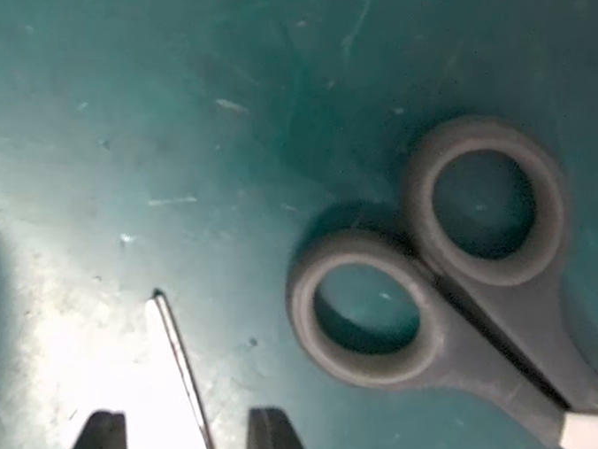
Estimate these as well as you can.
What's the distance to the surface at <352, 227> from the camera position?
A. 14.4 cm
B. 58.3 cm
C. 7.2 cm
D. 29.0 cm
A
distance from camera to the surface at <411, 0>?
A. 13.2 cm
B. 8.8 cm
A
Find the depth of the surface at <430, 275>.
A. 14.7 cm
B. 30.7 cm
A
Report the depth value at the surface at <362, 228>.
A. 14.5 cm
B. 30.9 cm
A
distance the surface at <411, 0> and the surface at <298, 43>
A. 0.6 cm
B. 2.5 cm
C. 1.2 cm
B
